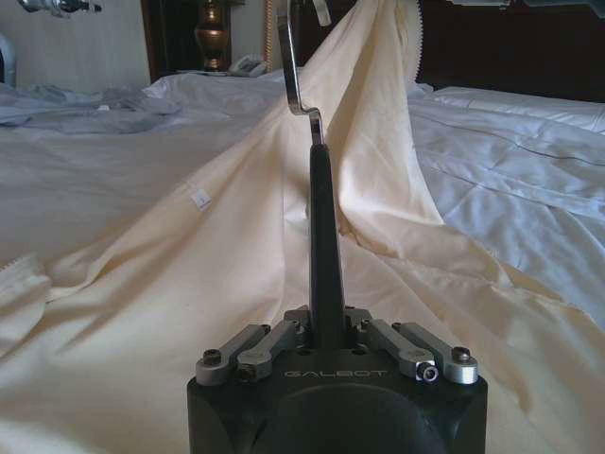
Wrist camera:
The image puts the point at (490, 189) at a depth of 67.2 cm.
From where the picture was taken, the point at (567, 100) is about 136.7 cm away.
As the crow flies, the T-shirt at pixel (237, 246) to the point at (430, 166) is 54.0 cm.
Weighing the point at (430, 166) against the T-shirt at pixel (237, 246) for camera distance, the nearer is the T-shirt at pixel (237, 246).
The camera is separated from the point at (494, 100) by 129.4 cm.
